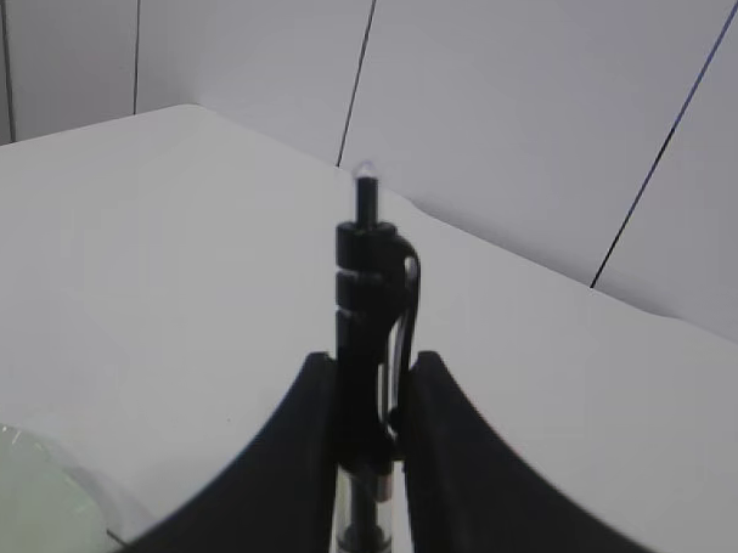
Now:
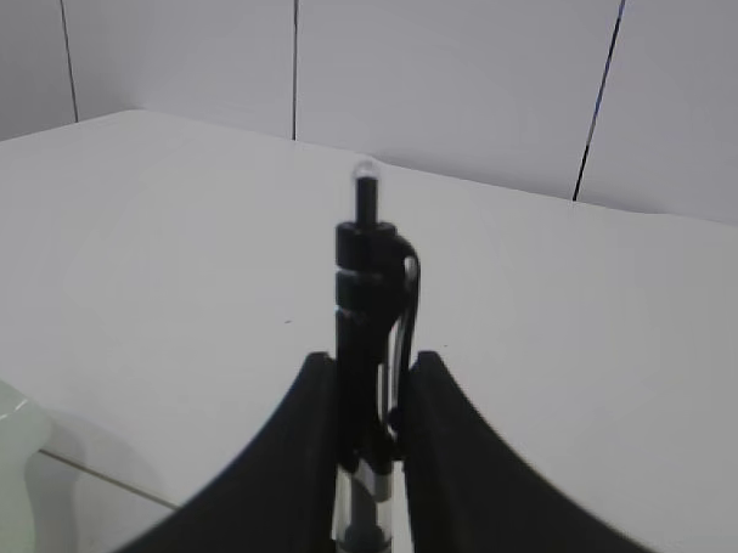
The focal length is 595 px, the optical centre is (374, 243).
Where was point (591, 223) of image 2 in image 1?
[606, 318]
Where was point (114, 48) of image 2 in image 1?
[183, 42]
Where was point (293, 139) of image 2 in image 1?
[337, 165]
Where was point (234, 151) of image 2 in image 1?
[281, 173]
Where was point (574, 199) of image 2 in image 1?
[592, 287]
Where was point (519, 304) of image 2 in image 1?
[522, 410]
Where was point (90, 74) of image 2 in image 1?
[156, 61]
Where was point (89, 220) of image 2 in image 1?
[143, 246]
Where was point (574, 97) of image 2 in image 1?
[615, 191]
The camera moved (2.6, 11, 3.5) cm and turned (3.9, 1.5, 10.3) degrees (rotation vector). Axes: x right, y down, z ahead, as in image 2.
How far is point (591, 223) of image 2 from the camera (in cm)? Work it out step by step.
In image 1: (606, 318)
Lens distortion: small
With the camera's turn undone = (606, 318) rotated by (-3.9, -1.5, -10.3) degrees = (603, 317)
Disparity in y = 317 - 223 = 94 px
Pixels from centre = 317 - 243 = 74 px
Depth = (focal length * move down - pixels from centre * move ahead) / disparity = (595 * 11 - 74 * 3.5) / 94 = (6545 - 259) / 94 = 6286 / 94 = 66.9 cm
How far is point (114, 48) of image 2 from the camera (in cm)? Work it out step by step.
In image 1: (183, 42)
Lens distortion: small
With the camera's turn undone = (183, 42) rotated by (-3.9, -1.5, -10.3) degrees = (140, 122)
Disparity in y = 122 - 48 = 74 px
Pixels from centre = 122 - 243 = -121 px
Depth = (focal length * move down - pixels from centre * move ahead) / disparity = (595 * 11 - (-121) * 3.5) / 74 = (6545 - (-423.5)) / 74 = 6968.5 / 74 = 94.2 cm
